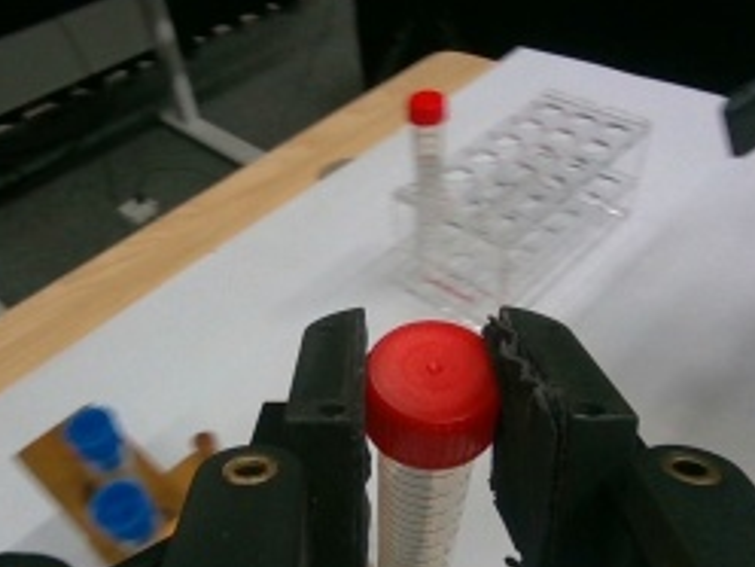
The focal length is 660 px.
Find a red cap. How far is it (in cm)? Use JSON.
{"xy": [433, 385], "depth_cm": 8.3}
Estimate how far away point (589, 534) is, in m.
0.075
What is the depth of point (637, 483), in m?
0.068
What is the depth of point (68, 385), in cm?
40.0
